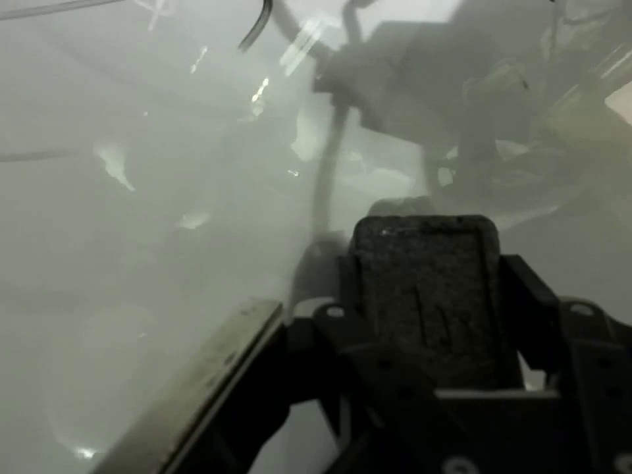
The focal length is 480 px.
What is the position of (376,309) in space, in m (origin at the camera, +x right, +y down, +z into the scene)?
(0.019, 0.023, 0.151)

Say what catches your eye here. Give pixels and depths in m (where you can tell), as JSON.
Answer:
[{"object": "eraser", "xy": [423, 263], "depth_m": 0.156}, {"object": "short dark stroke", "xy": [255, 27]}]

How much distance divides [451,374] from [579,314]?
4.0cm

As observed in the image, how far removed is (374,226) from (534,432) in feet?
0.283

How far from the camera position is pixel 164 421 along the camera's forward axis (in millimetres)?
88

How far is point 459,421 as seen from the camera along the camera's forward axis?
8.4 cm

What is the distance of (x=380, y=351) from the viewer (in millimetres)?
99

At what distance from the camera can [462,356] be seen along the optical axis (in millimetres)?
143

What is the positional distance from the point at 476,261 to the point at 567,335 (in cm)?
5.1

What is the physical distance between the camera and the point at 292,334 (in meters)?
0.122

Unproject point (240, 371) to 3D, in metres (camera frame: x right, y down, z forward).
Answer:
(-0.015, 0.028, 0.100)

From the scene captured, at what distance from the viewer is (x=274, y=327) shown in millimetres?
116

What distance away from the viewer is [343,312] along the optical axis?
0.123 metres

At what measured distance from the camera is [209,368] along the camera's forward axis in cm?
10.1
